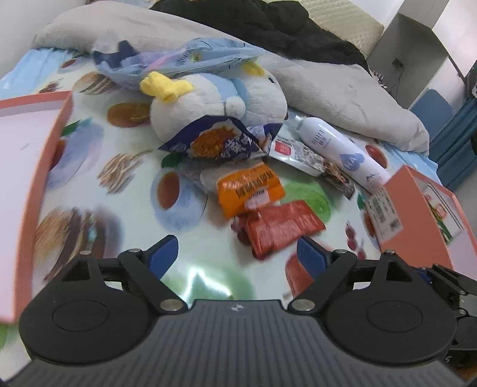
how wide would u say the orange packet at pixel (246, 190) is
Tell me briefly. Maybe 1.9 in.
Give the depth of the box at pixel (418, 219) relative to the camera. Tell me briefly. 10.1 in, roughly.
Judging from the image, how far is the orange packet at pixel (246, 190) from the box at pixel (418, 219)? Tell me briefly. Straight line: 10.7 in.
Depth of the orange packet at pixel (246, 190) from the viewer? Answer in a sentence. It's roughly 9.7 in from the lens.
